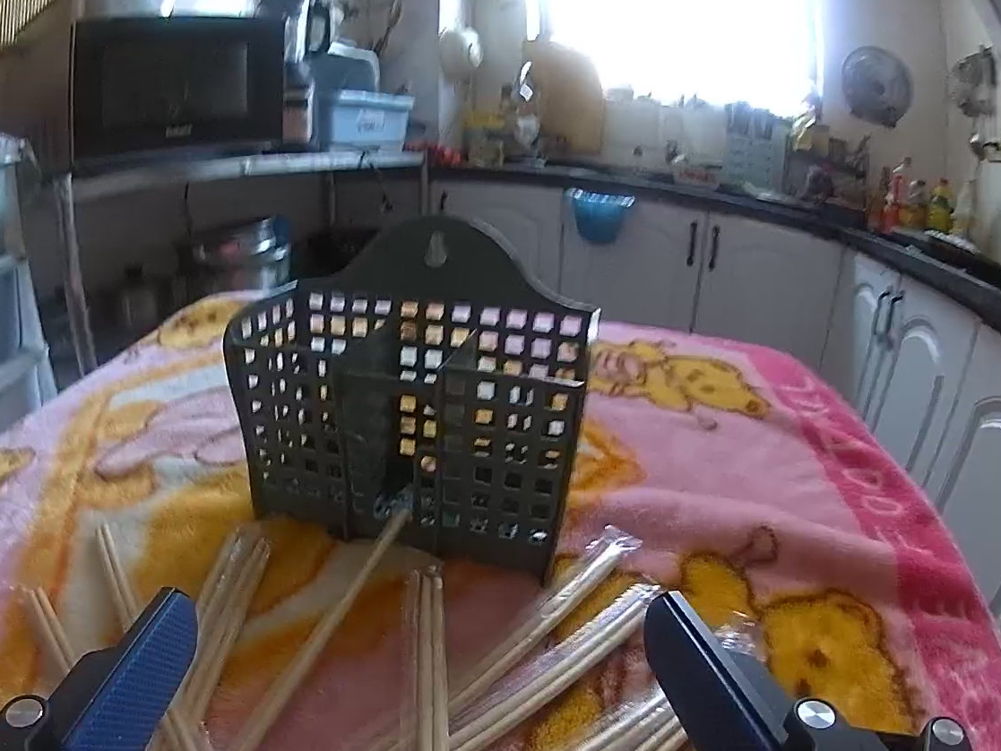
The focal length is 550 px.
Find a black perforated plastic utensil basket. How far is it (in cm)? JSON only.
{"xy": [369, 423], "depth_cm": 26.1}
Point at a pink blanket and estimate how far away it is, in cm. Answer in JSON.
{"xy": [763, 504], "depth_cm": 31.2}
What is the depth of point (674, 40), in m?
1.50
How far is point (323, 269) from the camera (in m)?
1.49
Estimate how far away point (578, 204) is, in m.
1.34
